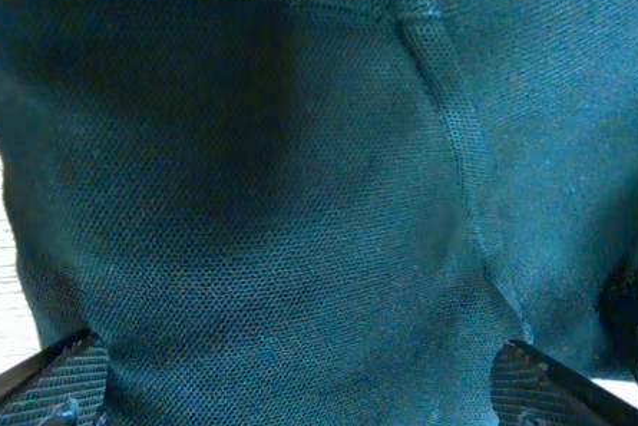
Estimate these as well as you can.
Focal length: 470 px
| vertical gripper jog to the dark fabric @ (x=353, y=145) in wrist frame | 0.035 m up. |
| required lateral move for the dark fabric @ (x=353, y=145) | Right. |
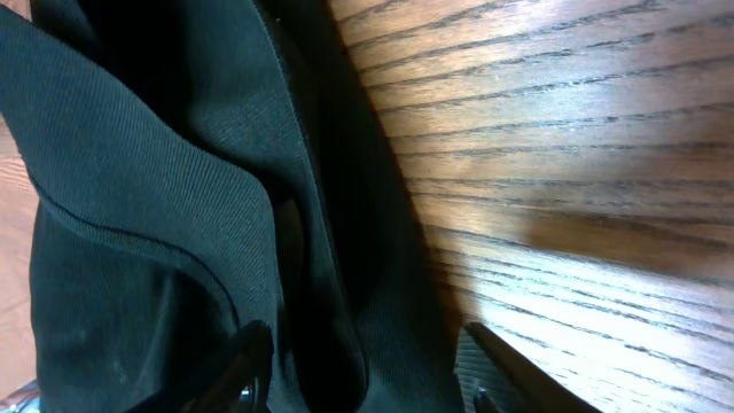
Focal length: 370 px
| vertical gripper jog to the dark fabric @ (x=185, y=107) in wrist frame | 0.044 m up. |
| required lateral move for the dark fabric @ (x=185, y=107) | Left. |
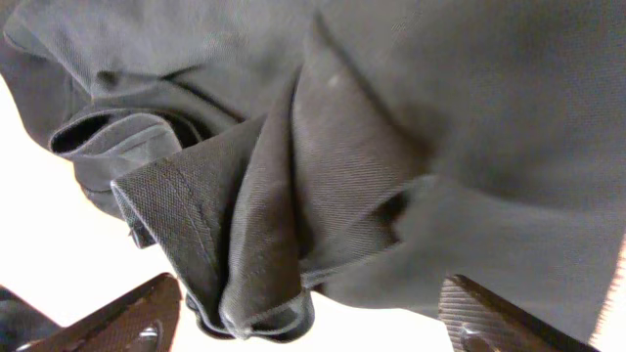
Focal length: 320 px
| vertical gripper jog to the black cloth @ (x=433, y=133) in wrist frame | 0.030 m up. |
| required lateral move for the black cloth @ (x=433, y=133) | Right. |
